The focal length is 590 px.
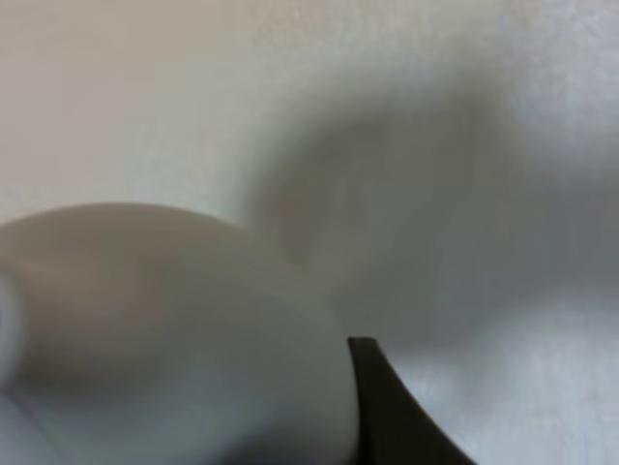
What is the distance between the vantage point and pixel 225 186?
0.535 feet

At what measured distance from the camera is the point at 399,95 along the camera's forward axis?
15.2 centimetres

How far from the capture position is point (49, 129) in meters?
0.157

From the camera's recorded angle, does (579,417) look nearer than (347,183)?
No

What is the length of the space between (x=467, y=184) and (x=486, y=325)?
0.046 m

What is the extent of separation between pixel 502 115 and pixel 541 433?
0.352 ft

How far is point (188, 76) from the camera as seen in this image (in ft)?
0.494

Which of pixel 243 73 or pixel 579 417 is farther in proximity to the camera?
pixel 579 417

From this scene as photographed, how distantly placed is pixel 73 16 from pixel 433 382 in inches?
5.73

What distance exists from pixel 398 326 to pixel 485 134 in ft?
0.207

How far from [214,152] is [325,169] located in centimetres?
3.0

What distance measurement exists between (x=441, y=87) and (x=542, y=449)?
126mm

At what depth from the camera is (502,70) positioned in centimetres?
14.9

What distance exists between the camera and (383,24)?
0.474ft

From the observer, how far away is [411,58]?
148mm

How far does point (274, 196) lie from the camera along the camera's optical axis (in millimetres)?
164

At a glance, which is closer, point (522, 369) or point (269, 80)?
point (269, 80)

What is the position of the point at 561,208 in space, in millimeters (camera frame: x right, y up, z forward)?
(69, 7, 164)

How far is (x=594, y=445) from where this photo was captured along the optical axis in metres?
0.195

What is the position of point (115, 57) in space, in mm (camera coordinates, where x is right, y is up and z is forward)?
(-49, 44, 149)

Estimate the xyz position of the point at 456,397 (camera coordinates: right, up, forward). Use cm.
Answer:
(4.6, -5.3, 19.0)
